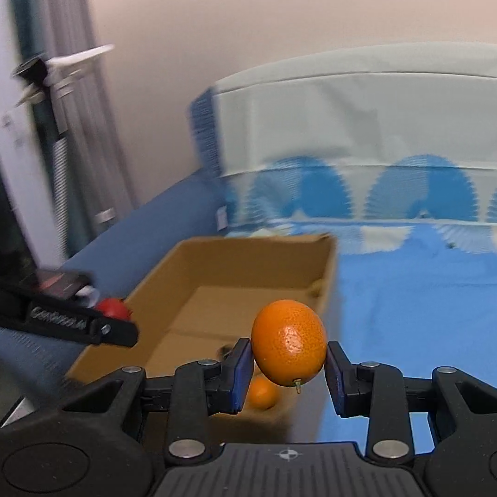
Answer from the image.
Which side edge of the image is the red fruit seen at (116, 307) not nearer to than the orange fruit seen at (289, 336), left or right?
right

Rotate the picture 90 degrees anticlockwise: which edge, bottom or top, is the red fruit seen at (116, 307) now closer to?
bottom

